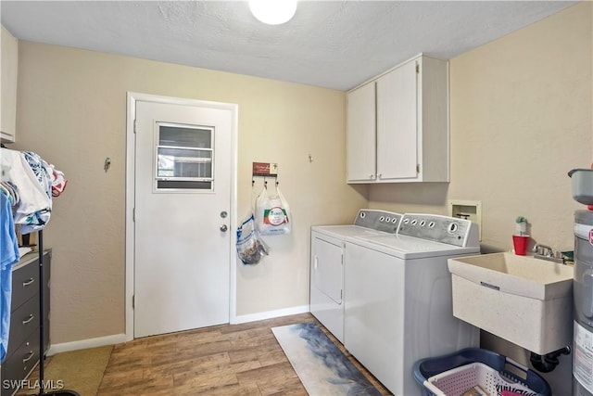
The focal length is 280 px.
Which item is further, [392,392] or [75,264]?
[75,264]

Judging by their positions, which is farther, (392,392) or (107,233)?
(107,233)

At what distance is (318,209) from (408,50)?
5.27ft

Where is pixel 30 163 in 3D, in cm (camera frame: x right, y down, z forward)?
(-134, -17, 143)

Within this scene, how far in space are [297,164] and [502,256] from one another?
6.00ft

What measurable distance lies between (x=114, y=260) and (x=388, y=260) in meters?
2.12

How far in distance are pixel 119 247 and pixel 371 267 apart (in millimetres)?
1986

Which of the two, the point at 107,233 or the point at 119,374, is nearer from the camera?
the point at 119,374

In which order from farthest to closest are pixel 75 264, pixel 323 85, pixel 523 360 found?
pixel 323 85, pixel 75 264, pixel 523 360

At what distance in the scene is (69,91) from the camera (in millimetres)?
2172

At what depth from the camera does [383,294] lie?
6.03 feet

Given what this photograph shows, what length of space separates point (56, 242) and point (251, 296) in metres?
1.62

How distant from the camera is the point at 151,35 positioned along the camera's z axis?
1979 mm

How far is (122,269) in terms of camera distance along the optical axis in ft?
7.61

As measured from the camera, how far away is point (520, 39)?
1.79m

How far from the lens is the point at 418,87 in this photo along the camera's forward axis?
216cm

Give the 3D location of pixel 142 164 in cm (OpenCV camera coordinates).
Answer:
(-129, -28, 237)

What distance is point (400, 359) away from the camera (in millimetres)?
1694

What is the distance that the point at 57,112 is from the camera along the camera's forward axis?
2.15 m

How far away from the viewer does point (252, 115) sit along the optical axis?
8.84 feet

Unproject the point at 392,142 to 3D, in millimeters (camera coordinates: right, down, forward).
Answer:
(820, -476, 2424)

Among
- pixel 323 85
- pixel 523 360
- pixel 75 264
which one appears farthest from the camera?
pixel 323 85

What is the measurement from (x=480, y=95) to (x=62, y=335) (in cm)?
358
